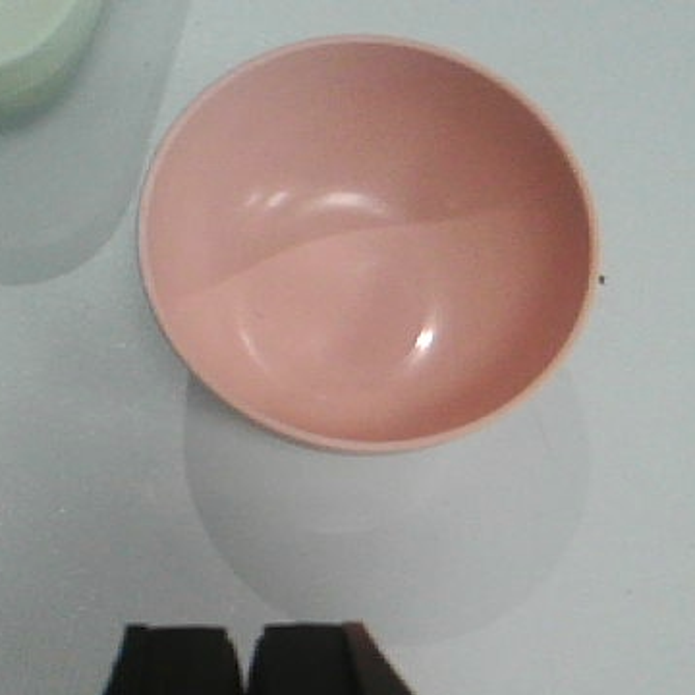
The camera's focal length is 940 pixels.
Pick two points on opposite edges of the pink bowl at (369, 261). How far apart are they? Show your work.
Real span ≈ 12.8 cm
Edge pixels: (210, 86), (520, 396)
Span in the image = √((520 - 210)² + (396 - 86)²) = 438 px
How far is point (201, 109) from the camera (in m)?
0.283
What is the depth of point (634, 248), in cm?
33.4
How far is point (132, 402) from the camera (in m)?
0.319
